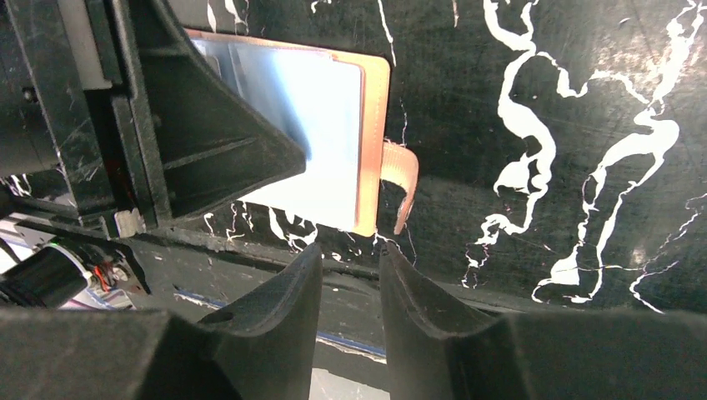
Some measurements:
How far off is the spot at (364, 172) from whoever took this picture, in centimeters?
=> Depth: 19.5 centimeters.
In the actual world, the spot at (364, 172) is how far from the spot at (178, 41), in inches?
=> I'd say 4.1 inches.
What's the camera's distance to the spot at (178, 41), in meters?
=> The camera is 0.125 meters from the spot at (178, 41).
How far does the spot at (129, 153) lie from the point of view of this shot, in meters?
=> Its depth is about 0.120 meters.
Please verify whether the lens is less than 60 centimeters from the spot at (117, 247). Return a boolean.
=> true
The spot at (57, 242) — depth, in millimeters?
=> The spot at (57, 242) sits about 399 millimeters away.
